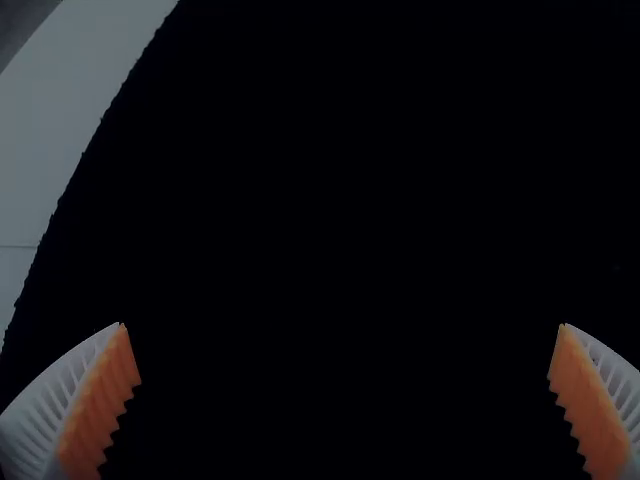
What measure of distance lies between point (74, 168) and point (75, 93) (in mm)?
103

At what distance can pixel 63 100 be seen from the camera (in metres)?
0.393

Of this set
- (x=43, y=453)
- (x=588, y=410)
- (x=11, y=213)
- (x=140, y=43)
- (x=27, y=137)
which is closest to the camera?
(x=43, y=453)

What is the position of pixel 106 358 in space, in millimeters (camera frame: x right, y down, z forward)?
(-54, 24, 109)

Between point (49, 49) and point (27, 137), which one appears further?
point (49, 49)

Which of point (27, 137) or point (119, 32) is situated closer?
point (27, 137)

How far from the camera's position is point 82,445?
92mm

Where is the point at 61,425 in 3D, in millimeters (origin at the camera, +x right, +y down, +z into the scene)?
(-56, 34, 89)

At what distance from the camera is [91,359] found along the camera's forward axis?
0.107 m

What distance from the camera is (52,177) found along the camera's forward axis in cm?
33.6

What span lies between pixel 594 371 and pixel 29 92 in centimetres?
49.5

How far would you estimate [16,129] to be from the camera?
1.236ft

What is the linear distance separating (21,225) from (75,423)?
11.10 inches

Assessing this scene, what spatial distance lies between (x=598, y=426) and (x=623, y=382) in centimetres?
1.1

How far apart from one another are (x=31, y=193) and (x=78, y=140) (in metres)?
0.057

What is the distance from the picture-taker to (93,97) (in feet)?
1.282

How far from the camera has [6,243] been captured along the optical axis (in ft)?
0.989

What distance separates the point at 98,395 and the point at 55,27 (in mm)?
557

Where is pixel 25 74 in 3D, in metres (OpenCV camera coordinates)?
(-0.325, -0.176, 0.433)

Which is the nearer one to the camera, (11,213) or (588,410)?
(588,410)

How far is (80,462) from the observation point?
0.295 feet

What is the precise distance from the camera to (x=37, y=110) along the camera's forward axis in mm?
389

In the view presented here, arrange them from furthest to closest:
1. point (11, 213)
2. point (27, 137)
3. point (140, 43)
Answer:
point (140, 43), point (27, 137), point (11, 213)
